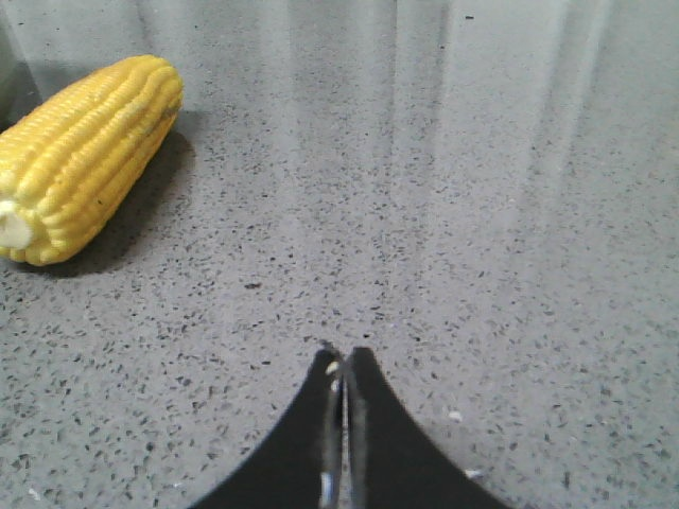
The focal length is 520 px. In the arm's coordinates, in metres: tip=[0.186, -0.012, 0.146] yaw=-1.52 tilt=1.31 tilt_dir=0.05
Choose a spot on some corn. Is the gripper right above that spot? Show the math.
Corn: pixel (74, 156)
Where the gripper would land: (350, 477)
Gap right in the image ≈ -0.101 m
Gap up in the image ≈ 0.107 m
Image right, in the arm's axes = (cos(yaw), sin(yaw)) = (cos(-1.52), sin(-1.52)) = (0.051, -0.999)
Image up, in the arm's axes = (-sin(yaw), cos(yaw)) = (0.999, 0.051)
Move = gap right · image right + gap up · image up = -0.101 · (0.051, -0.999) + 0.107 · (0.999, 0.051) = (0.102, 0.106) m
Goal = tip + move = (0.186, -0.012) + (0.102, 0.106) = (0.288, 0.094) m
Distance to move = √(0.102² + 0.106²) = 0.147 m
Lined up (within 0.02 m)? 0.147 ≥ 0.02, so no
